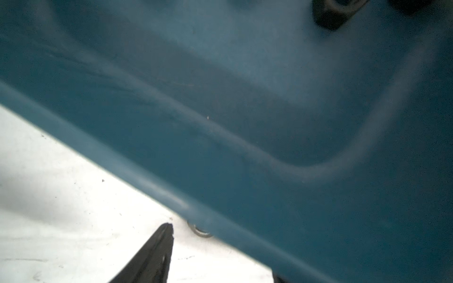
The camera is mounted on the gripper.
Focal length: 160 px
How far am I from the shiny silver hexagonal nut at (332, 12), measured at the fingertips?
My estimate: 0.125 metres.
